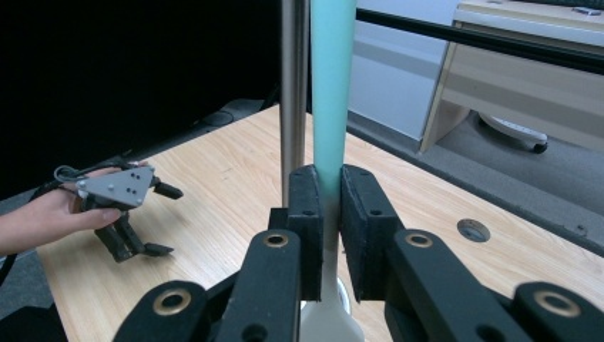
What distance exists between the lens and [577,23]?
41.10 inches

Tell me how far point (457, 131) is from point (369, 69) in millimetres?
691

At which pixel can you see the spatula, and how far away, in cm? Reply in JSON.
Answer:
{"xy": [331, 107], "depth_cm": 8.4}

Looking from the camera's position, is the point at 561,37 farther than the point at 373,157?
Yes

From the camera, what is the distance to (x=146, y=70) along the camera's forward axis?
4.921 feet

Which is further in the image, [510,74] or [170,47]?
[170,47]

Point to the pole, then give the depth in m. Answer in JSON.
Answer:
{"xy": [294, 91], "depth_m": 0.206}

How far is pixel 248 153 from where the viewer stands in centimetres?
65.4

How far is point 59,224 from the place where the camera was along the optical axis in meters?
0.361

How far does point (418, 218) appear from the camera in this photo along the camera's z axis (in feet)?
1.674

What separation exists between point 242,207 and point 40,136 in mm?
1301

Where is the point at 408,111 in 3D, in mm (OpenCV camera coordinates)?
(571, -315, 1655)

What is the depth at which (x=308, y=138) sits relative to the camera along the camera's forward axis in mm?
699

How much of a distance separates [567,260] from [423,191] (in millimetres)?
221

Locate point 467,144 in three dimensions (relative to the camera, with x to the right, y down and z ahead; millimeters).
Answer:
(962, -151, 1782)

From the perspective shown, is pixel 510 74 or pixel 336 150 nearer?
pixel 336 150

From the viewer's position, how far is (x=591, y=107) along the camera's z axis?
44.04 inches

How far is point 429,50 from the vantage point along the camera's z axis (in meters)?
1.433

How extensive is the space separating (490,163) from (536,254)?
4.462 ft
